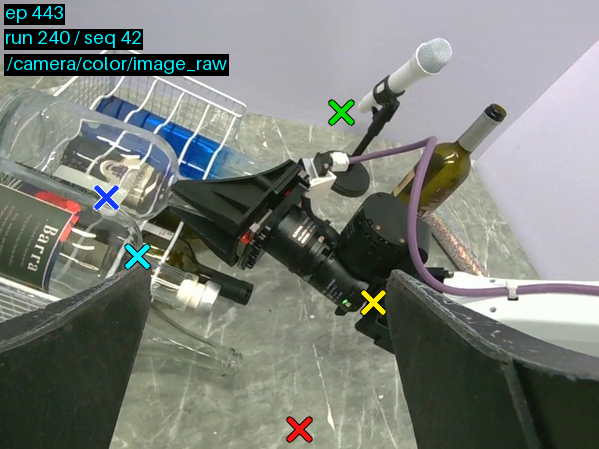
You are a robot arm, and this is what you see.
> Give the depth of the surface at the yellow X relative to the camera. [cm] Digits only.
38.4
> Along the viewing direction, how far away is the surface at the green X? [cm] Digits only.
88.6
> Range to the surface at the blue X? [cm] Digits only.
36.2
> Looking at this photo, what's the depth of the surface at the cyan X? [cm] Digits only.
34.4
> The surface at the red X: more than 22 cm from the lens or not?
Yes
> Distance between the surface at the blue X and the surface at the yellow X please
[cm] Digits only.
26.6
